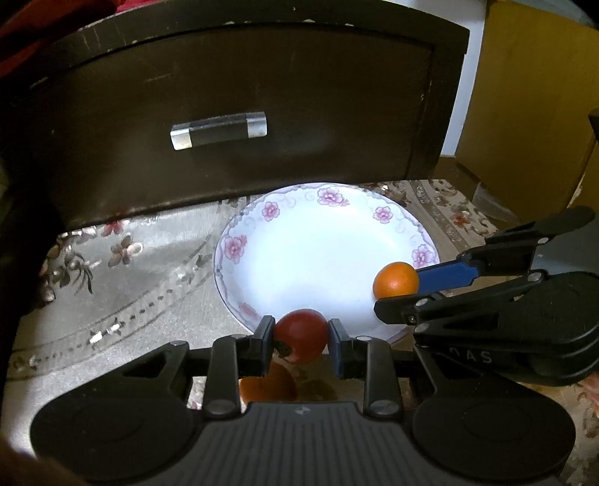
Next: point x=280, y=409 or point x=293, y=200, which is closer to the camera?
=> Point x=280, y=409 is closer.
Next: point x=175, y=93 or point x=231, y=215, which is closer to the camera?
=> Point x=175, y=93 is closer.
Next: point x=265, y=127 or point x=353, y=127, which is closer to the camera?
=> Point x=265, y=127 is closer.
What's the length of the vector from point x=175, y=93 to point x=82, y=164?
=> It's about 0.13 meters.
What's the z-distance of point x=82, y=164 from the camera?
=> 0.21 meters, roughly.
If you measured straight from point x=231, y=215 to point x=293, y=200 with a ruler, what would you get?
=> It's about 0.07 meters.
